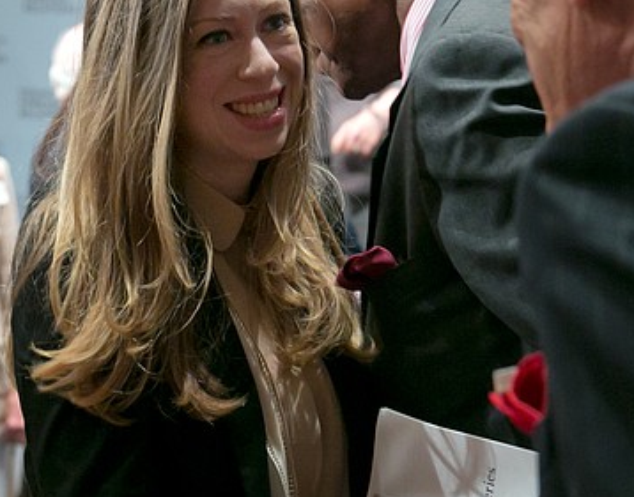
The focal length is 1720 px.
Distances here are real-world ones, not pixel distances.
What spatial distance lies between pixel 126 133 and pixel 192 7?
0.68 feet

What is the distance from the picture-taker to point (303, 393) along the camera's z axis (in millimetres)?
2408

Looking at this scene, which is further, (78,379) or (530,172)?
(78,379)

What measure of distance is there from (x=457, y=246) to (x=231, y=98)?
43 centimetres

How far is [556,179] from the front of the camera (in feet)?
4.16

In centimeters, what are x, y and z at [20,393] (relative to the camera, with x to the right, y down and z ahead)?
(-39, 19, 228)

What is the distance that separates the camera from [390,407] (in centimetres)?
242

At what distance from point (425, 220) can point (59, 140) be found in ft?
1.93

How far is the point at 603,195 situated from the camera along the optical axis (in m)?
1.23

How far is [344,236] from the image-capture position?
2.81m

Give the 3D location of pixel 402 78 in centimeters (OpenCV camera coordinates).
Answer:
(13, -25, 258)

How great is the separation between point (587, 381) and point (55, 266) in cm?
120

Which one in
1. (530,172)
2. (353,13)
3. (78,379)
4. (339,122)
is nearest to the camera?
(530,172)

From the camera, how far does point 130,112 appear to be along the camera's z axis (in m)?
2.35

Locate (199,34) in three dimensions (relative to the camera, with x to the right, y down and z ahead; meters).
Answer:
(-0.16, -0.30, 2.42)

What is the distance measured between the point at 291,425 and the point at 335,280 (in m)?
0.24

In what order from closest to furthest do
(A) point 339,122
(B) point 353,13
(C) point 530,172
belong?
1. (C) point 530,172
2. (B) point 353,13
3. (A) point 339,122

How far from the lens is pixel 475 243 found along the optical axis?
2.19m

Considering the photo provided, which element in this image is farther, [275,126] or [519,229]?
[275,126]

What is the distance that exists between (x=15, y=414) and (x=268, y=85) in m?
3.60

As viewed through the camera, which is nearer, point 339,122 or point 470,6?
point 470,6

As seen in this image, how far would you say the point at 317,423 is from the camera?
7.91ft

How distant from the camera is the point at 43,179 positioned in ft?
8.31
